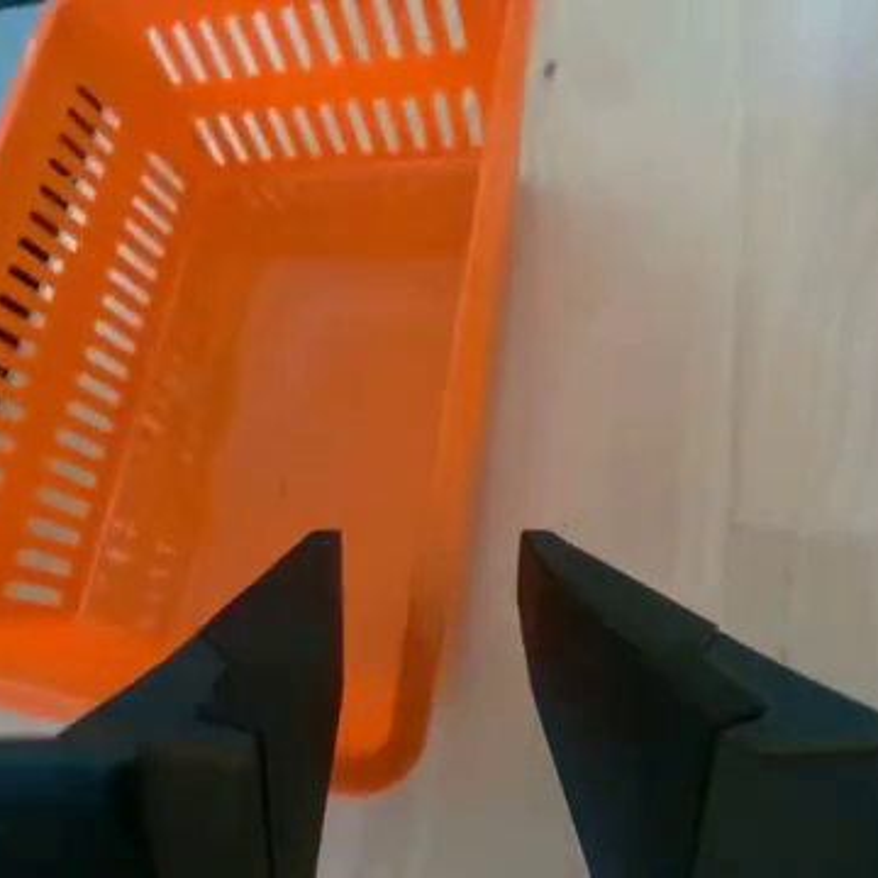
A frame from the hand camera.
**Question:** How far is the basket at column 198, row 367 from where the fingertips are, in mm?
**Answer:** 111

